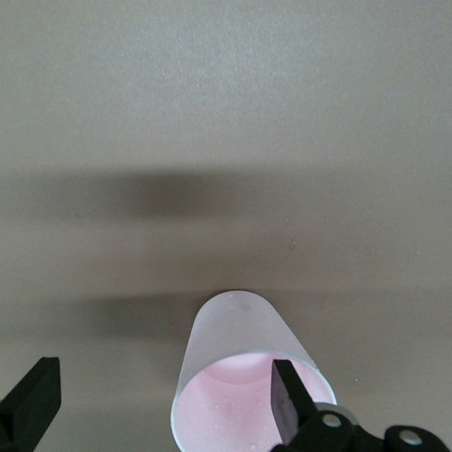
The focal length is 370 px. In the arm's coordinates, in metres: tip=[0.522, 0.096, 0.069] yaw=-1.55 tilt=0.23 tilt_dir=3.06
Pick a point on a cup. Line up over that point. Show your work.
Cup: at (221, 413)
Going straight down, the gripper lands at: (176, 290)
Error right in the picture ≈ 0.027 m
Error up in the picture ≈ -0.061 m
Picture right, in the arm's axes = (cos(yaw), sin(yaw)) = (cos(-1.55), sin(-1.55)) = (0.021, -1.000)
Picture up, in the arm's axes = (-sin(yaw), cos(yaw)) = (1.000, 0.021)
Move = error right * picture right + error up * picture up = 0.027 * (0.021, -1.000) + (-0.061) * (1.000, 0.021) = (-0.060, -0.028) m
Target = tip + move = (0.522, 0.096) + (-0.060, -0.028) = (0.462, 0.068) m
Length of the move = sqrt((-0.060)^2 + (-0.028)^2) = 0.066 m
Lined up before the move (within 0.02 m)? 0.066 >= 0.02, so no
